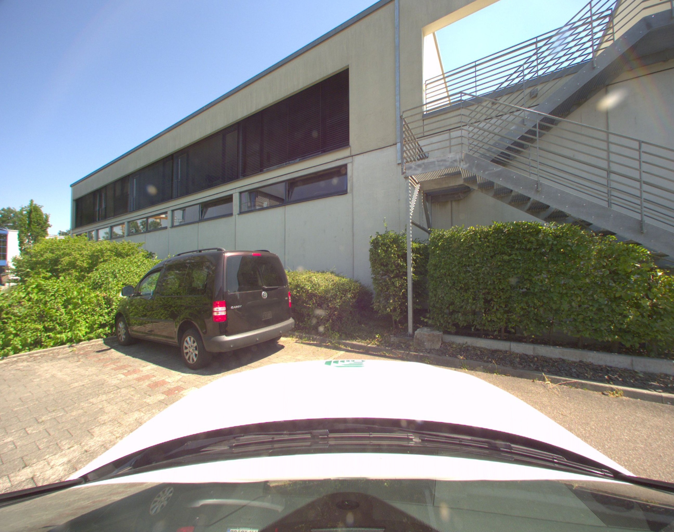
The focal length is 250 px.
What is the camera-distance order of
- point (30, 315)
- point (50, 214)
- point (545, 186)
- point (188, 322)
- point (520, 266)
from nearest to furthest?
point (520, 266), point (188, 322), point (545, 186), point (30, 315), point (50, 214)

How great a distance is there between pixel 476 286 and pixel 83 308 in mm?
8176

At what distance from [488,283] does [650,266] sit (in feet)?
7.93

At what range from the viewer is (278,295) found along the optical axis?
14.7 ft

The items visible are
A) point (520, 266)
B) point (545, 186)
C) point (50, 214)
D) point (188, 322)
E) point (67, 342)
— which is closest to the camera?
point (520, 266)

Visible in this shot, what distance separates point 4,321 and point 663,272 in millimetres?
11272

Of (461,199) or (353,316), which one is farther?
(461,199)

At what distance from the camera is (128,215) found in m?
16.5

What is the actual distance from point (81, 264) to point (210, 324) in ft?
37.4

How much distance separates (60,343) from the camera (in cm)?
524

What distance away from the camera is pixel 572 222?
3862 millimetres

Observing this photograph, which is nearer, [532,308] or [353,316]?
[532,308]

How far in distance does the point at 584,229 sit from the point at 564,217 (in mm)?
550

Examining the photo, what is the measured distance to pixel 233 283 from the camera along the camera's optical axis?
3.78m

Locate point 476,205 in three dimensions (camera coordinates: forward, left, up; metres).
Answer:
(6.22, -3.32, 1.45)

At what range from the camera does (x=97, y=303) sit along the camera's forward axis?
5936 mm

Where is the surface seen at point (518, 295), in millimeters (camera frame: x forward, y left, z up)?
(3869, -2706, -464)

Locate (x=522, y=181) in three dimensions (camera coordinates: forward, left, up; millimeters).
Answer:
(3899, -2786, 1261)

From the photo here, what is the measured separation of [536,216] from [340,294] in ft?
13.2

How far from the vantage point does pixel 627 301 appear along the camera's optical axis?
346 centimetres

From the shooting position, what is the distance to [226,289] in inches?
150

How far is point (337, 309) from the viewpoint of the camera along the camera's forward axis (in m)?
5.45
